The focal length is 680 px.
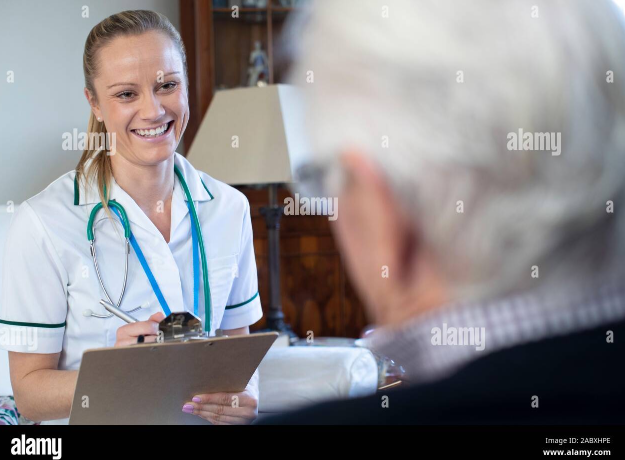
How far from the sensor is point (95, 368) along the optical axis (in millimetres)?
728

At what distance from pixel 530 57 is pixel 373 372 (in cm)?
116

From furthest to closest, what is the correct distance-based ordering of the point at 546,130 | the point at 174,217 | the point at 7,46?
the point at 7,46 > the point at 174,217 > the point at 546,130

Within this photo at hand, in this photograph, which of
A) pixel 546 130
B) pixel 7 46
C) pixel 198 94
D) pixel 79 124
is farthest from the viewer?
pixel 198 94

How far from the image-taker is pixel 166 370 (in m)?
0.79

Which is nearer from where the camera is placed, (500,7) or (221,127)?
(500,7)

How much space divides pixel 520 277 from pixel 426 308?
0.20 ft

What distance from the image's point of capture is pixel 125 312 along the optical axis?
3.18ft

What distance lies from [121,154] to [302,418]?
0.71m

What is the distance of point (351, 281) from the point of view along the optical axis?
8.41 feet

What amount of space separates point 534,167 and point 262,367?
1.17 meters

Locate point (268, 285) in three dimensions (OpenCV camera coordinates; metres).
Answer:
(-0.16, 0.20, 2.41)

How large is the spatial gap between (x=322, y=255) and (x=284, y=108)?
33.5 inches

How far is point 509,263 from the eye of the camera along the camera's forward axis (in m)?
0.39

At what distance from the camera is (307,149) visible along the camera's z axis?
1.45ft

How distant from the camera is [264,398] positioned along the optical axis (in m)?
1.44

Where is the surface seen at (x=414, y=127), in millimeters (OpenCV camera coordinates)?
(58, -58, 386)

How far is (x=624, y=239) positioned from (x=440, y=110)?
13 cm

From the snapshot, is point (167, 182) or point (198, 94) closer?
point (167, 182)

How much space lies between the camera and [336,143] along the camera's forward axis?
0.40m

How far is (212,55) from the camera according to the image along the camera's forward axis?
2404mm

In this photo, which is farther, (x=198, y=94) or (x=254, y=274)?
(x=198, y=94)

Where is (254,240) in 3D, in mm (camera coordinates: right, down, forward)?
(-215, 40, 2496)
